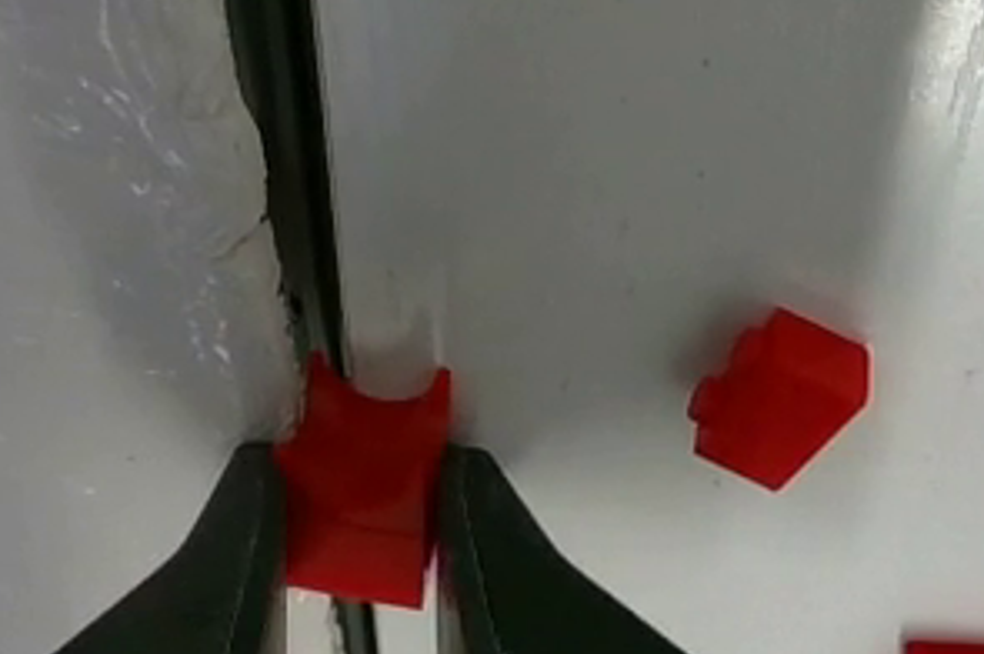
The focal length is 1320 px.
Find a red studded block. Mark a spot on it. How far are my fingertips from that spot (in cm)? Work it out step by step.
Where the fingertips would meet: at (366, 470), depth ≈ 14.9 cm
Red studded block: at (792, 382), depth ≈ 12.3 cm
Forward = object depth - fingertip depth = 12.3 - 14.9 = -2.6 cm
Right of the fingertips ≈ 4.1 cm
Down from the fingertips ≈ -1.2 cm
Straight-line distance = sqrt(forward^2 + right^2 + down^2) = sqrt((-2.6)^2 + 4.1^2 + (-1.2)^2) = 5.0 cm
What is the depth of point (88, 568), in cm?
17.3
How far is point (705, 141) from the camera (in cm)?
11.6
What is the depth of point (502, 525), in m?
0.113
